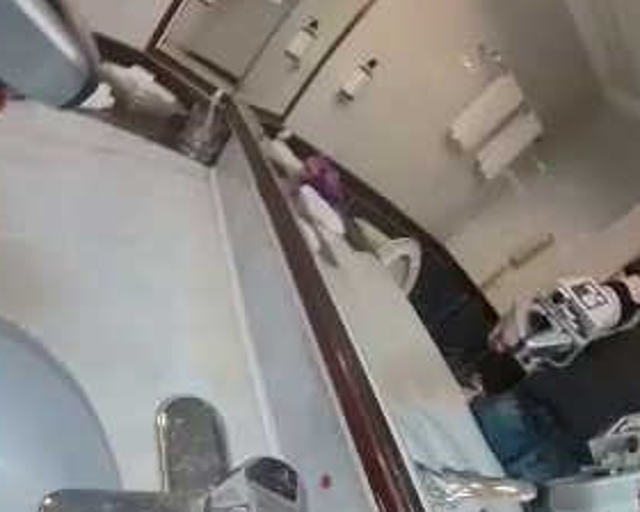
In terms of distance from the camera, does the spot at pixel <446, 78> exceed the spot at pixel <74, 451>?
Yes.

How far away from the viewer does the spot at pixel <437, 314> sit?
1.885 meters.

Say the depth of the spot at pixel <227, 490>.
0.154 meters.

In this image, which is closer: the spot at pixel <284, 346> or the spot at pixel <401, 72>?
The spot at pixel <284, 346>.

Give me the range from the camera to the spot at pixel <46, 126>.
0.523 meters.

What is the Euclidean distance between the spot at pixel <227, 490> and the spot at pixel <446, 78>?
1.635 meters.

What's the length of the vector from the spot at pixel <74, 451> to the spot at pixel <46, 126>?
0.560 meters.

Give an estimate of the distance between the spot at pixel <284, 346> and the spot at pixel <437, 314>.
1.692 meters.

